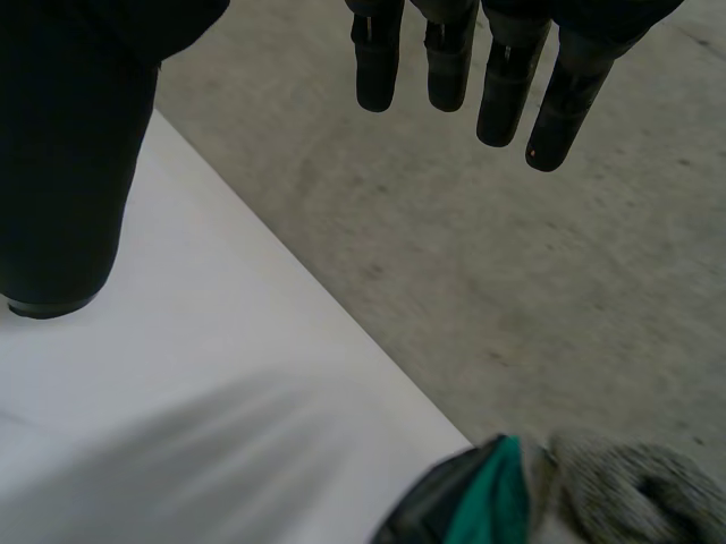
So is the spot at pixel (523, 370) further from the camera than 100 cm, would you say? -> no
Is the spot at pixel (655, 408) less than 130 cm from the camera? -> yes
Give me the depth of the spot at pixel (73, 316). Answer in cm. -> 25.0 cm
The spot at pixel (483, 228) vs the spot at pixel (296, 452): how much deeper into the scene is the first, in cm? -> 31.3 cm
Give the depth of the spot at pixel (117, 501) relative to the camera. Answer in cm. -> 18.7 cm
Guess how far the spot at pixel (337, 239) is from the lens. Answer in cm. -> 67.7 cm
